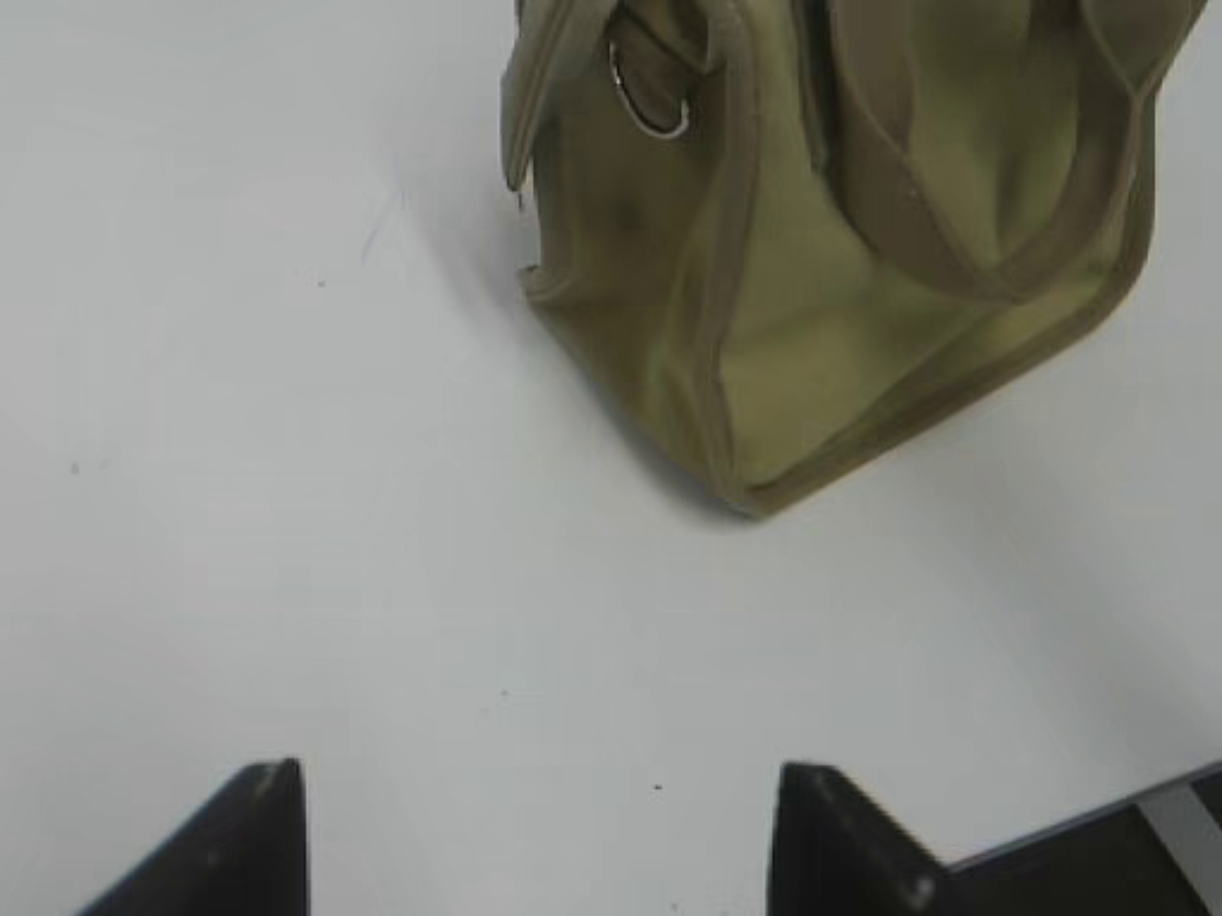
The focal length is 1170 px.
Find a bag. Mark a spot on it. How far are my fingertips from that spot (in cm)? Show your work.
Where the fingertips would meet: at (536, 844), depth ≈ 12.0 cm
Bag: at (838, 264), depth ≈ 36.4 cm
Forward = object depth - fingertip depth = 36.4 - 12.0 = 24.4 cm
Right of the fingertips ≈ 9.8 cm
Down from the fingertips ≈ -11.5 cm
Straight-line distance = √(forward² + right² + down²) = √(24.4² + 9.8² + (-11.5)²) = 28.7 cm
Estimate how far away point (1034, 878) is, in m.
0.359
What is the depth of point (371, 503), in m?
0.422
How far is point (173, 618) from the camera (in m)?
0.393
